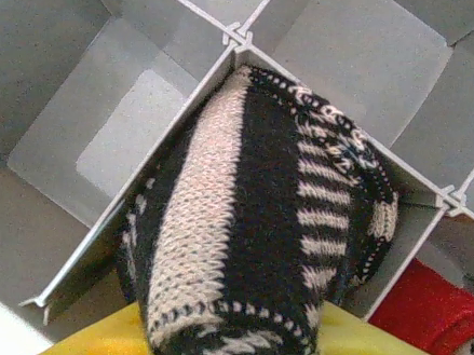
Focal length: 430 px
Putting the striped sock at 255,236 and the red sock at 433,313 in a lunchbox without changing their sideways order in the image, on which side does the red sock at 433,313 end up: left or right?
right
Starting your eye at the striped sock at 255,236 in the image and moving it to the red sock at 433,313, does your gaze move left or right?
right
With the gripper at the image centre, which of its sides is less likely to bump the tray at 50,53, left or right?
right
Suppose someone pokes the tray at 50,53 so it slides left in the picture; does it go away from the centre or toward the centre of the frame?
away from the centre
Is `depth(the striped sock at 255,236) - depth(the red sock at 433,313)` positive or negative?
negative
